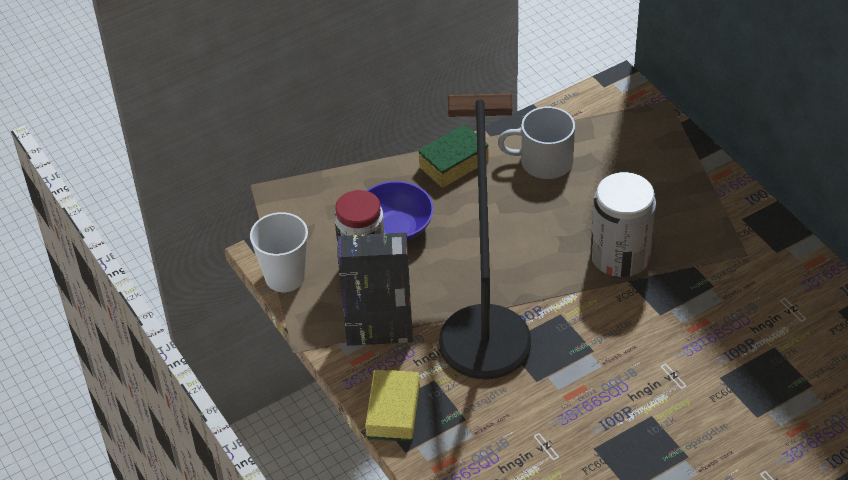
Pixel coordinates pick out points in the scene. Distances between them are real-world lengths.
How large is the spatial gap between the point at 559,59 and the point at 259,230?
1.824 meters

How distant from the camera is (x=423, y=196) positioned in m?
2.576

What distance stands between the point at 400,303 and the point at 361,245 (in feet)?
0.380

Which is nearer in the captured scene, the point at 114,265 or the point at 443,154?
the point at 114,265

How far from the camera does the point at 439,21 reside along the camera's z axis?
9.888 feet

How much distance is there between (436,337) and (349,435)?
3.384 ft

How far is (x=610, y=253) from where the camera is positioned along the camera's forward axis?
8.073 ft

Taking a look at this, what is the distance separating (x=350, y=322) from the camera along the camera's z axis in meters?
2.390

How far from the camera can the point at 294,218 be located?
2.472 meters

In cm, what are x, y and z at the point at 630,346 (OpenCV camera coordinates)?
(29.5, 15.2, 241.5)

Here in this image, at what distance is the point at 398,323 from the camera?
7.863 feet

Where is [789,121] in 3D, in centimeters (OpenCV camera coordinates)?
(54.6, -17.7, 252.4)

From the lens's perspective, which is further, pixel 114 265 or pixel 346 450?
pixel 346 450

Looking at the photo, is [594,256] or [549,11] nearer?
[594,256]

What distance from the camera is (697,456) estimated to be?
2.286 metres

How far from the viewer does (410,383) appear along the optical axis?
234.4 centimetres

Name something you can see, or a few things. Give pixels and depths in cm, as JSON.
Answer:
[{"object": "box", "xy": [375, 288], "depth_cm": 233.7}]

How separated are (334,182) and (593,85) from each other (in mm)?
468
